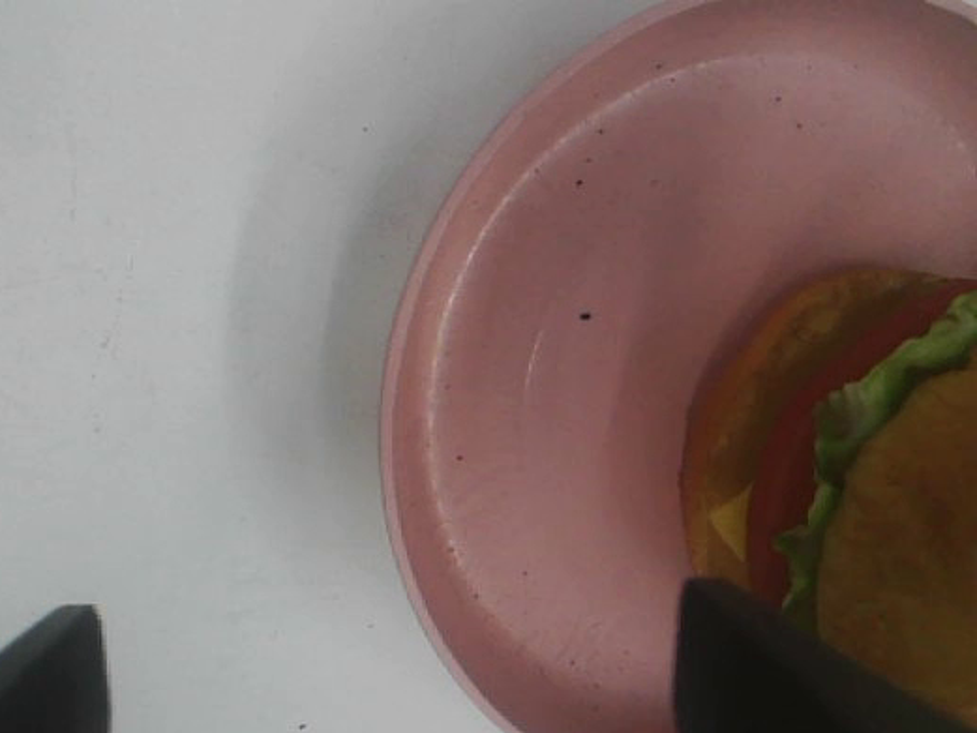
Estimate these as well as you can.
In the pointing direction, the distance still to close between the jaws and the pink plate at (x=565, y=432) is 12 centimetres.
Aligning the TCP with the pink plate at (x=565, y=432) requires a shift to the right.
